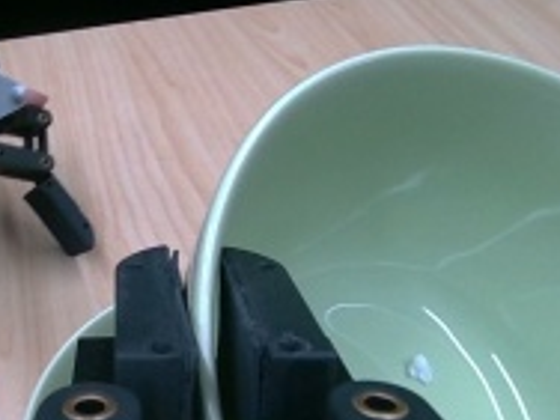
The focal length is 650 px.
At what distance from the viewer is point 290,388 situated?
2.97 inches

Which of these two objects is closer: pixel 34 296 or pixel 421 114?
pixel 421 114

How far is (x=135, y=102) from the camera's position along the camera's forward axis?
0.419 meters

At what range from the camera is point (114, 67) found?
445mm

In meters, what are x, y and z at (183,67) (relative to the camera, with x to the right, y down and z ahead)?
(-0.068, -0.100, 0.455)

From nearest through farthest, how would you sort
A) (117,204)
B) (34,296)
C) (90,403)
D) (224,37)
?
(90,403) → (34,296) → (117,204) → (224,37)

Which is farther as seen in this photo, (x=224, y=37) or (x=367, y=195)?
(x=224, y=37)

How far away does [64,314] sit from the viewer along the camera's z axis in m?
0.293

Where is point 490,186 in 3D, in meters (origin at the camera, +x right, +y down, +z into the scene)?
(0.050, -0.005, 0.175)

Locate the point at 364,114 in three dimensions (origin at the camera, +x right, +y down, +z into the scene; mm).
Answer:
(18, -21, 154)

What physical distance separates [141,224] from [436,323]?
0.636 ft

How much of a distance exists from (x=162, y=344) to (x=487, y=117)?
0.361ft

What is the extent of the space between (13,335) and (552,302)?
21.8cm

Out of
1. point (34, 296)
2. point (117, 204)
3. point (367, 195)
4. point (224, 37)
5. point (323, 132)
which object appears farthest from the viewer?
point (224, 37)

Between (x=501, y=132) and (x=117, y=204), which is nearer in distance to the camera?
(x=501, y=132)

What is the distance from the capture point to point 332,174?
167mm

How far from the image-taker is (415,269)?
0.186 metres

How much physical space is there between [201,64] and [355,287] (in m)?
0.310

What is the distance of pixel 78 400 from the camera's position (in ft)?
0.217

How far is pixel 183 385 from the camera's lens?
7.5 cm

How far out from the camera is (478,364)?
0.186 metres

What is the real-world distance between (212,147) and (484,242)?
23.9cm

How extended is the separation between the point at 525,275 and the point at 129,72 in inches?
12.94
